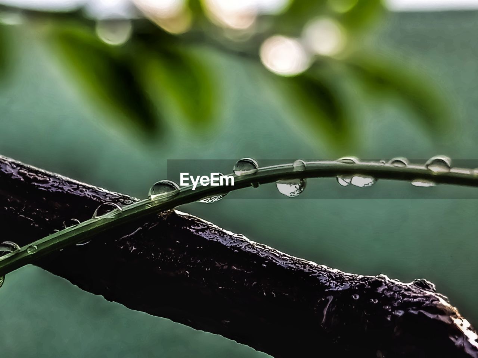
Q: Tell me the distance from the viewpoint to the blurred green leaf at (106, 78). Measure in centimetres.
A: 11.1 cm
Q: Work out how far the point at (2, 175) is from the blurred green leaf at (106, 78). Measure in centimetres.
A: 3.3 cm
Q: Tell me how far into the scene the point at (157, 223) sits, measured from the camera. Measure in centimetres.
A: 12.4 cm
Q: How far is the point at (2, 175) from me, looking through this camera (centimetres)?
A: 13.0 cm
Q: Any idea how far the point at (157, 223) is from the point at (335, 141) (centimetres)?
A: 3.4 cm
